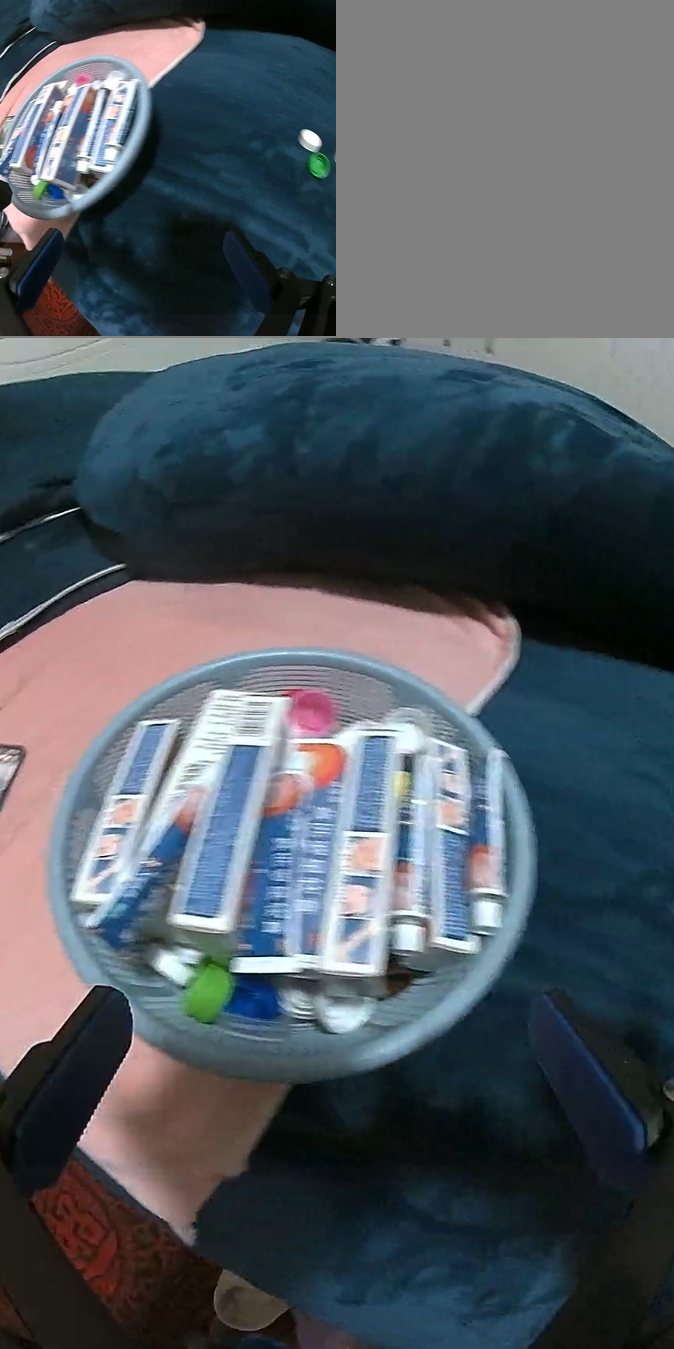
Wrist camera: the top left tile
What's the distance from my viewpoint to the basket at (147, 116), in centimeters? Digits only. 19.5
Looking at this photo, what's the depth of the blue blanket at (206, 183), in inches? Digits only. 8.7
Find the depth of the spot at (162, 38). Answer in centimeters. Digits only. 36.5
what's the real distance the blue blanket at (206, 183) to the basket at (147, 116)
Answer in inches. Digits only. 3.9
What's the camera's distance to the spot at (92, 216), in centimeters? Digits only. 23.9
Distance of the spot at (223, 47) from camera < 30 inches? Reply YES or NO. YES
